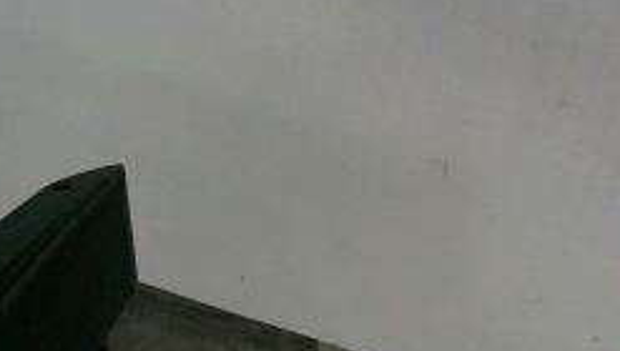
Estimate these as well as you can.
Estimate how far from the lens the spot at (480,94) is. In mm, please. 217 mm.
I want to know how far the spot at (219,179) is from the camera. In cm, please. 25.2 cm.
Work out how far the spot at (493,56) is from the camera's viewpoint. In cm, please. 21.1 cm.
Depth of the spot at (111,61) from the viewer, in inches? 9.7 in.
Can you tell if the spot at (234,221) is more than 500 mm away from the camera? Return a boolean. False
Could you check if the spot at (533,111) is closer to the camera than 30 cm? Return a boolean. True
